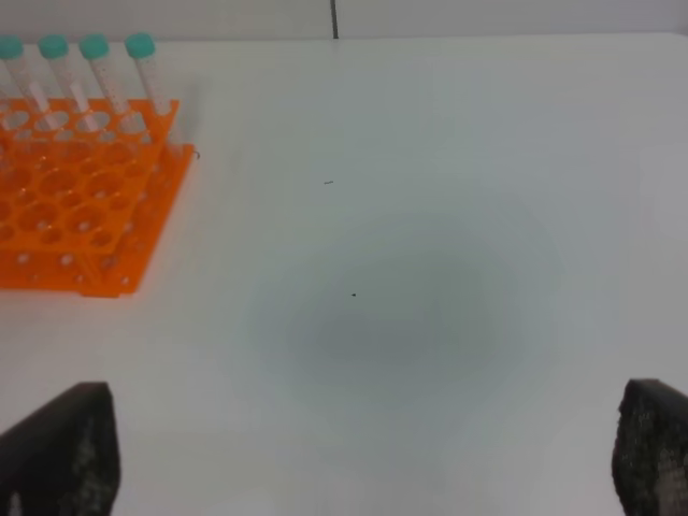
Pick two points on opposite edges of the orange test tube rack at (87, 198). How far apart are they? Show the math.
Actual size: about 15.2 cm
Edge pixels: (97, 99), (97, 296)
Apparent size = 296 - 99 = 197 px
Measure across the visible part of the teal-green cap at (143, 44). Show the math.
Actual size: about 2.0 cm
Edge pixels: (126, 49), (153, 42)
Apparent size = sqrt((153 - 126)^2 + (49 - 42)^2) = 28 px
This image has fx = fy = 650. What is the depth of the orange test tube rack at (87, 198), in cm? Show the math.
Distance from the camera = focal length * actual size / apparent size = 650 * 15.2 / 197 = 50.2 cm
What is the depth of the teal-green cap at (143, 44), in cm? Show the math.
Distance from the camera = focal length * actual size / apparent size = 650 * 2.0 / 28 = 46.4 cm
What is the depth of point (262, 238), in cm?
52.2
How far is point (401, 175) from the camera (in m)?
0.564
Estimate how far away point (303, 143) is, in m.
0.604
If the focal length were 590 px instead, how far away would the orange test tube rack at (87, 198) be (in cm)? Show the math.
Distance from the camera = focal length * actual size / apparent size = 590 * 15.2 / 197 = 45.5 cm
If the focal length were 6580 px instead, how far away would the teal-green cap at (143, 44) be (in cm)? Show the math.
Distance from the camera = focal length * actual size / apparent size = 6580 * 2.0 / 28 = 470.0 cm
